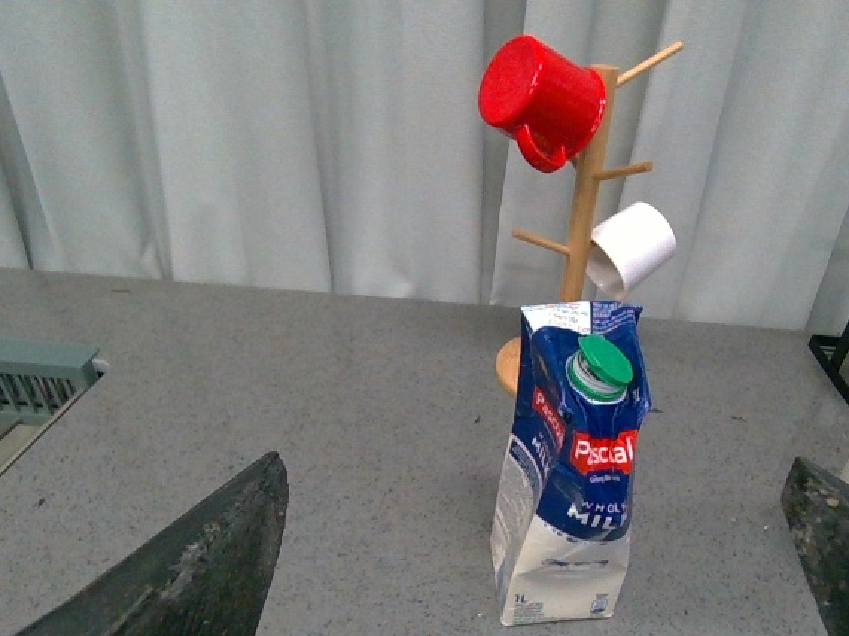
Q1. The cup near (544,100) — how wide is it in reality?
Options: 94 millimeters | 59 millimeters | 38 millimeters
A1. 94 millimeters

